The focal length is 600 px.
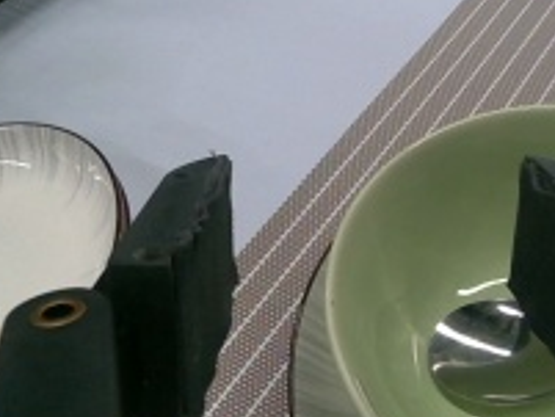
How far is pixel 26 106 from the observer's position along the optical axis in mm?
383

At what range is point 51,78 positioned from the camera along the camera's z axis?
397 mm

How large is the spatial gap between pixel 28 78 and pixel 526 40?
31.3 cm

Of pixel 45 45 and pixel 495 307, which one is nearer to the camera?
pixel 495 307

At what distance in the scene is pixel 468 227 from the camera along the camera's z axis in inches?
7.83

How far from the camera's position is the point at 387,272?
0.19 metres

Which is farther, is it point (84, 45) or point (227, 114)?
point (84, 45)

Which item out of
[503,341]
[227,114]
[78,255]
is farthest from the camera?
[227,114]

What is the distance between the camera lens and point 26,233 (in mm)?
286

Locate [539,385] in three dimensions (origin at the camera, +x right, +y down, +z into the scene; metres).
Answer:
(0.080, 0.054, 0.180)

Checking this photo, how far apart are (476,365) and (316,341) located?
0.05 metres

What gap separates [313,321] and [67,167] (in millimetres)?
151

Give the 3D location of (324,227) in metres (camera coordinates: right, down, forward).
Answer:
(0.021, 0.008, 0.264)

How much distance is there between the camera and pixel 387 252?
0.19m

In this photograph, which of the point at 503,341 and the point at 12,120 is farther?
the point at 12,120

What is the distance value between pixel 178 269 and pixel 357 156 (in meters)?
0.22

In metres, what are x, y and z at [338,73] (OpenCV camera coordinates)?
(0.035, -0.076, 0.331)

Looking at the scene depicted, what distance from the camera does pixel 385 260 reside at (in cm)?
18.6

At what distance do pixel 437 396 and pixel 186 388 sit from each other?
0.431 ft

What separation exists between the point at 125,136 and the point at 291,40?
114 mm

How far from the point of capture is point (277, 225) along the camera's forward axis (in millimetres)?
272

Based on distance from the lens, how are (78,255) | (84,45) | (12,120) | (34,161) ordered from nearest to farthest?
(78,255) → (34,161) → (12,120) → (84,45)

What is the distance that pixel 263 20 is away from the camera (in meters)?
0.39
